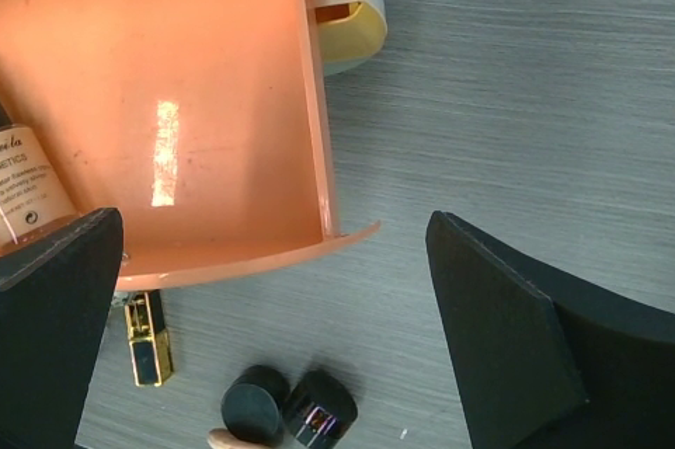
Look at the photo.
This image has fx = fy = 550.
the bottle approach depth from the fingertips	2.4 in
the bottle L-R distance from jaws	left by 4.5 in
